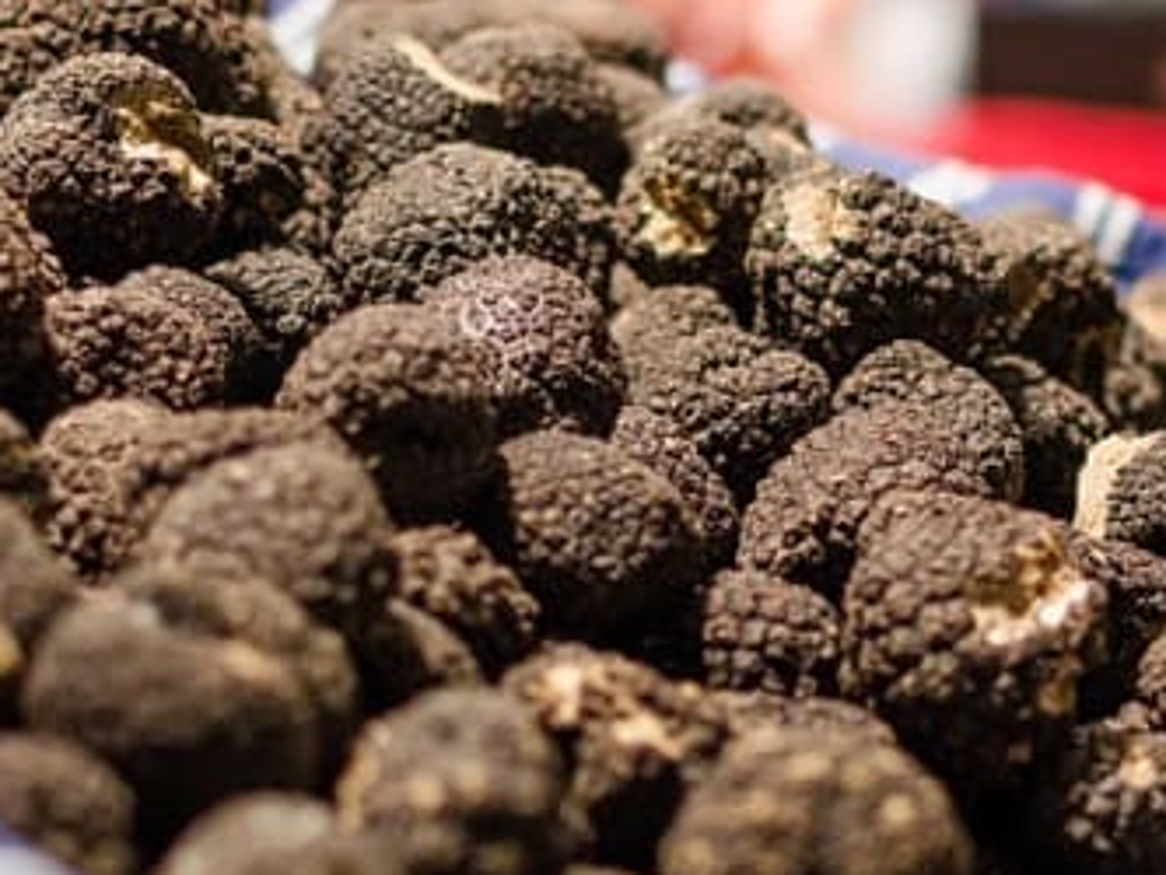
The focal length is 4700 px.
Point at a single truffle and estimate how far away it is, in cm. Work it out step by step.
Position in the image: (194, 687)
Opposite edges: (26, 666), (358, 712)
Span in the image = √((358 − 26)² + (712 − 666)²) = 335 px
Physical span ≈ 4.8 cm
Depth = focal length × physical span / span in the image = 4700 × 4.8 / 335 = 67.3 cm
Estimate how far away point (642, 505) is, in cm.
74.9
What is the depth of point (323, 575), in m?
0.700
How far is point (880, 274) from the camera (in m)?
0.812
